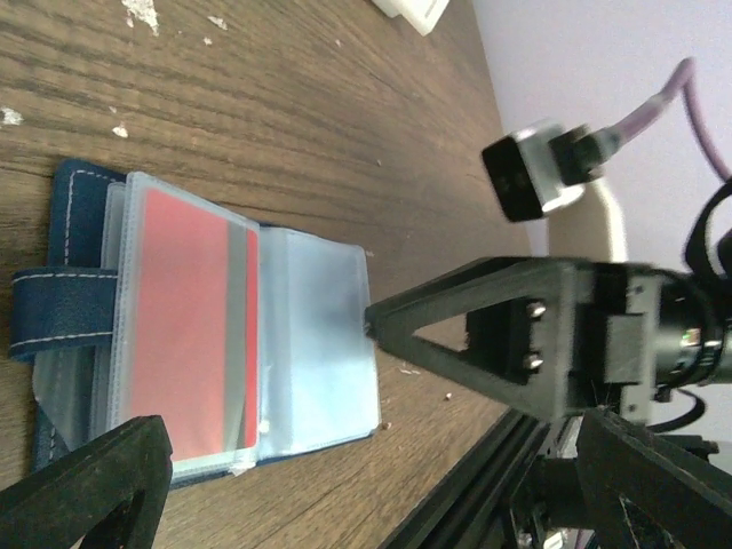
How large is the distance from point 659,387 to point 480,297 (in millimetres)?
105

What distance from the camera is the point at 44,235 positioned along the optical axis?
131 mm

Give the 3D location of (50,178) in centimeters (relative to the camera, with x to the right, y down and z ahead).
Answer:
(-9.8, -3.1, 13.6)

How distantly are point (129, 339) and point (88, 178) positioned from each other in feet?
0.174

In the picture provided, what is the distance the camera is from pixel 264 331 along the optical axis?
18.2 centimetres

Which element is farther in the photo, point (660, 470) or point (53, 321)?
point (53, 321)

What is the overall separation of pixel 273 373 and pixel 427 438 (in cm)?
15.4

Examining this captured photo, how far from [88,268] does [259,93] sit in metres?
0.139

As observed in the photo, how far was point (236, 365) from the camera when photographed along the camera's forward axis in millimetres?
165

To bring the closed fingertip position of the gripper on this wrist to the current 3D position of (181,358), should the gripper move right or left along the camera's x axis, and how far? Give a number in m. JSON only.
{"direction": "left", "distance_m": 0.062}

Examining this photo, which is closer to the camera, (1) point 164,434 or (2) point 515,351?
(1) point 164,434

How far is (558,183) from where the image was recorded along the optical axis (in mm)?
198

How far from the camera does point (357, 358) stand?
22.3cm

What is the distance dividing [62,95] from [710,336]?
0.270m

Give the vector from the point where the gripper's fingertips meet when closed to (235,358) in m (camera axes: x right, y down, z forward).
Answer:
(-0.051, -0.005, 0.070)

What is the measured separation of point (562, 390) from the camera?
17.4cm

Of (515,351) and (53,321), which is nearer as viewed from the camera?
(53,321)

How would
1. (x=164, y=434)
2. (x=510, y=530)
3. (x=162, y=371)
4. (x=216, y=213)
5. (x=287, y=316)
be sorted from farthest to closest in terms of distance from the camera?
(x=510, y=530) → (x=287, y=316) → (x=216, y=213) → (x=162, y=371) → (x=164, y=434)

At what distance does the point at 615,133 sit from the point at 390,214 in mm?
162

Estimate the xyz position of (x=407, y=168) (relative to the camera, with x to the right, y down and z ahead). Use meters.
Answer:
(0.030, -0.089, 0.362)

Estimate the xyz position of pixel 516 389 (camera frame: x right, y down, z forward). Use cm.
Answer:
(5.8, 4.4, 17.8)

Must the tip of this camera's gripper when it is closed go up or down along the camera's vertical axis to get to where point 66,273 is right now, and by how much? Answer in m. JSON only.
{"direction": "up", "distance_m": 0.036}

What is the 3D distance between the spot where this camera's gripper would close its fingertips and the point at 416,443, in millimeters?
204

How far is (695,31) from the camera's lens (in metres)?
0.617

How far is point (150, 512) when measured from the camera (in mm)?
87

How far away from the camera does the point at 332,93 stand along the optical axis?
28.8 cm

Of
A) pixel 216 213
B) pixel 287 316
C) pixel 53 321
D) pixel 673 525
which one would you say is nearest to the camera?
pixel 673 525
